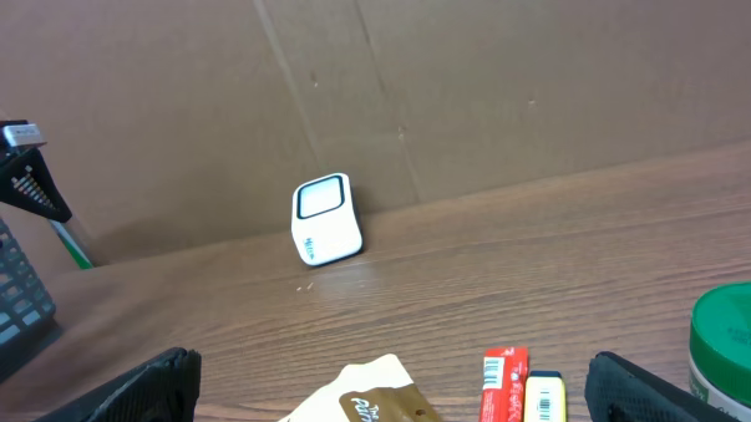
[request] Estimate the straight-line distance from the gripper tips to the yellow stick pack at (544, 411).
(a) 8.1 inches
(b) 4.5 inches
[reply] a
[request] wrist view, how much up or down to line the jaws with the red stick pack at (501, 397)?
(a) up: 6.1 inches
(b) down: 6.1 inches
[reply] b
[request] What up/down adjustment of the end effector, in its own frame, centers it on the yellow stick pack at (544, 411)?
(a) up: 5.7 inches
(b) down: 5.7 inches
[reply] b
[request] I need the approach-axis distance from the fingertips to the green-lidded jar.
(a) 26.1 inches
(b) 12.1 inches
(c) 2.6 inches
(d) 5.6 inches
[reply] c
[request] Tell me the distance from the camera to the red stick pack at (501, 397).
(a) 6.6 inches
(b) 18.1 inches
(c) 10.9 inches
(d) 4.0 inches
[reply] c
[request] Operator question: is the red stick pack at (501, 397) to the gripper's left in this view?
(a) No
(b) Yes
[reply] a
